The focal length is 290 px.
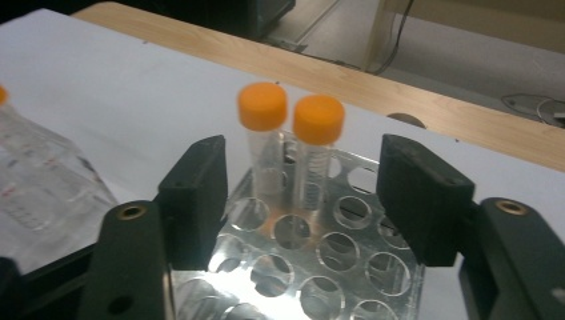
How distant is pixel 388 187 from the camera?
99 mm

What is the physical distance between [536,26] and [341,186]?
56.27 inches

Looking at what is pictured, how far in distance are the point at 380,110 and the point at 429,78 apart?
1.484 metres

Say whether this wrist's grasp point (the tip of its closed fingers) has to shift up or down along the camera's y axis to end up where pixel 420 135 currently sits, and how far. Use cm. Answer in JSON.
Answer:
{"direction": "up", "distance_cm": 3.2}

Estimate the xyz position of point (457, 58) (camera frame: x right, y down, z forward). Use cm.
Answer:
(106.9, -62.0, 175.3)

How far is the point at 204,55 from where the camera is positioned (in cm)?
41.3

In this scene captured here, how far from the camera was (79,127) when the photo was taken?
0.285 meters

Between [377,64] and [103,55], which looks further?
[377,64]

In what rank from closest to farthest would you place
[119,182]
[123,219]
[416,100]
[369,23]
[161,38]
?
[123,219] → [119,182] → [416,100] → [161,38] → [369,23]

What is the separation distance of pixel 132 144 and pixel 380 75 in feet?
5.113

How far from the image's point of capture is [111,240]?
60mm

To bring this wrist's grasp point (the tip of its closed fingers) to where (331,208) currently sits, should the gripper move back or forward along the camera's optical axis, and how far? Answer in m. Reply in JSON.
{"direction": "forward", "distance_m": 0.038}

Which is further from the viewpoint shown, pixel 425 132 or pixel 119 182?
pixel 425 132

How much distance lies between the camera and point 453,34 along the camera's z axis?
195.6 cm

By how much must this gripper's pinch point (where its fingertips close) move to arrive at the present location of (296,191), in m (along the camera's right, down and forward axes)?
(-0.001, 0.010, 0.043)

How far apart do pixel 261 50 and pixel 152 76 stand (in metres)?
0.163

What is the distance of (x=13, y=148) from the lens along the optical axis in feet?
0.515

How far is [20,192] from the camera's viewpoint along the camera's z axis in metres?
0.161

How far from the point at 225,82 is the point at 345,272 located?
27.0 cm

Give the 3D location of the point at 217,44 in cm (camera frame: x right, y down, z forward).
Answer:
(-9.6, -17.2, 43.2)

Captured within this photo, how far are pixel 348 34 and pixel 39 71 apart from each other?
1.842 m

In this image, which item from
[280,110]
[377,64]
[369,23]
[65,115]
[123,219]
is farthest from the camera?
[369,23]

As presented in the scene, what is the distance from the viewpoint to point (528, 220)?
0.212 ft

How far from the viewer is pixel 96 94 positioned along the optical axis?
1.044 feet

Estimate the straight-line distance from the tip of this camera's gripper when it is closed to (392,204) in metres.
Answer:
0.033

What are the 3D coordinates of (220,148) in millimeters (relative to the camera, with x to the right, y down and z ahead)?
(-20, -4, 96)

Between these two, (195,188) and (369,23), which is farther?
(369,23)
